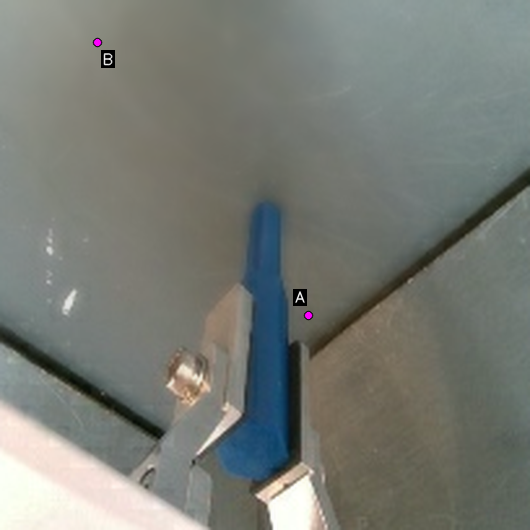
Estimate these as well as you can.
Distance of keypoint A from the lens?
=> 9.3 inches
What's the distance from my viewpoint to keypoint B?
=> 6.4 inches
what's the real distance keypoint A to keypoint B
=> 5.8 inches
